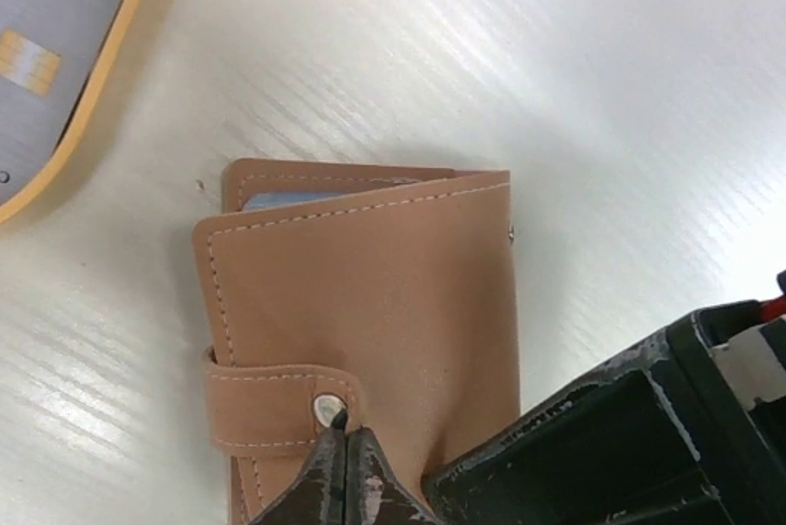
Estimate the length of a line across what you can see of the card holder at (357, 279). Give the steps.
Real size ≈ 7.4 cm
Edges: (214, 345), (516, 329)
Apparent size = √((516 − 214)² + (345 − 329)²) = 302 px
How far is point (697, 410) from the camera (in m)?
0.094
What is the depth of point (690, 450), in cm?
9.7
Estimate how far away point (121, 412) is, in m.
0.161
